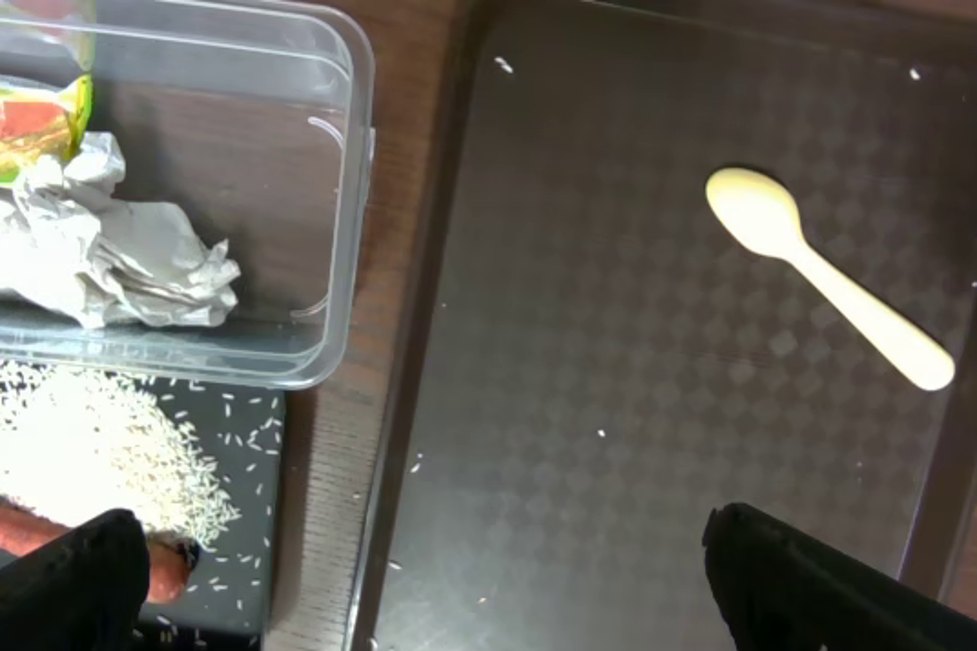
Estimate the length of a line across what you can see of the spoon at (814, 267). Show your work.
Physical span ≈ 16.1 cm
Edges: (718, 171), (936, 389)
Apparent span = √((936 - 718)² + (389 - 171)²) = 308 px
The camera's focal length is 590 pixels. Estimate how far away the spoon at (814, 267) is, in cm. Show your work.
Distance = focal length · physical span / apparent span = 590 · 16.1 / 308 = 30.8 cm
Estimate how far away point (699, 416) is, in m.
0.309
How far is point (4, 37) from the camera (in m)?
0.283
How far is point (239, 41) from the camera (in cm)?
24.0
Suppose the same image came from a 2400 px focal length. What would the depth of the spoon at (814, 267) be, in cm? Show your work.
Distance = focal length · physical span / apparent span = 2400 · 16.1 / 308 = 125.5 cm
